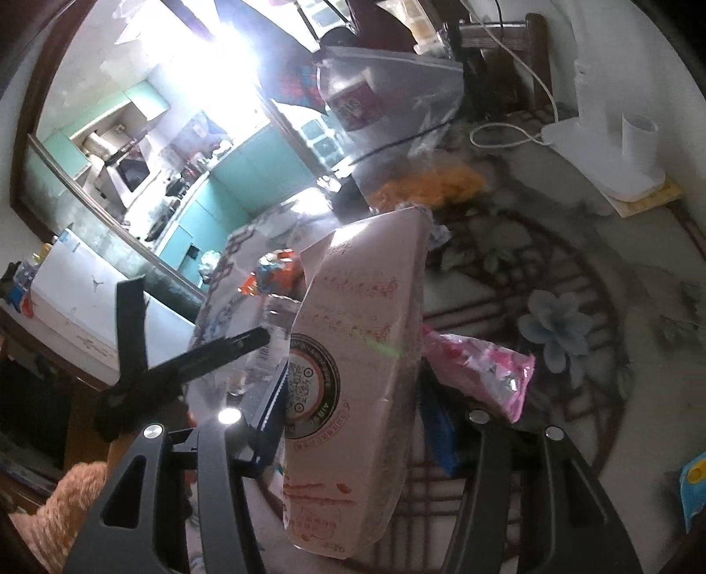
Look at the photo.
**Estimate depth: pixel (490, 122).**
approx. 15.4in

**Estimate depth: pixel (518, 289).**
approx. 8.9in

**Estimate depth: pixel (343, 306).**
approx. 4.2in

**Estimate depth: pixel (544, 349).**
approx. 7.3in

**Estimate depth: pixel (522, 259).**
approx. 9.4in

